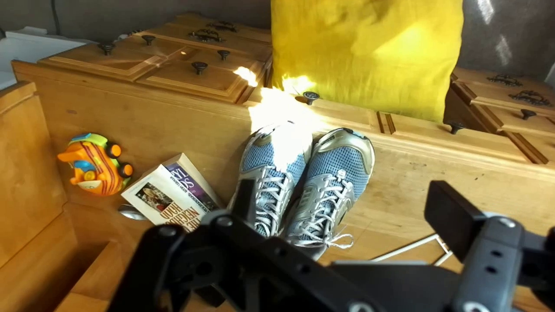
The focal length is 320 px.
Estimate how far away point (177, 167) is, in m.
0.557
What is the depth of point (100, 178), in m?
0.559
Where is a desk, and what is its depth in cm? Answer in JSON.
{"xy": [403, 190], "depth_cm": 55.0}
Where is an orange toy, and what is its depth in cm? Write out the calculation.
Location: (97, 167)
Edges: (77, 136), (113, 194)
Size in pixels = √((113 − 77)² + (194 − 136)²) = 68 px
Physical size ≈ 12.0 cm
Distance from the camera = focal length × physical size / size in pixels = 320 × 12.0 / 68 = 56.5 cm
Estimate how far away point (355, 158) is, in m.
0.467
